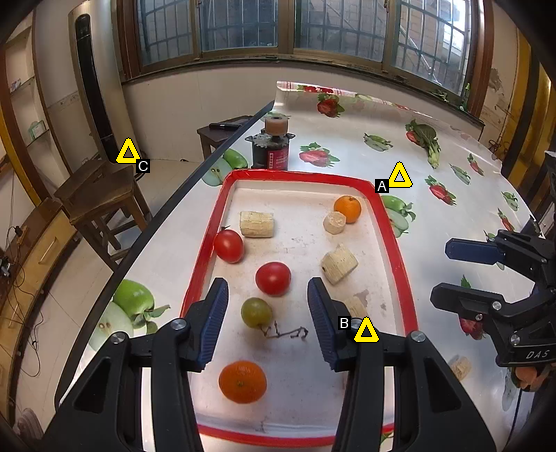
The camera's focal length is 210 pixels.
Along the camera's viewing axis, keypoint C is 149.5 centimetres out.
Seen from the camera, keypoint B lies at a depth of 7.1 centimetres.
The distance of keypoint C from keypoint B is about 201.8 centimetres.
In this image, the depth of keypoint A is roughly 35.3 centimetres.
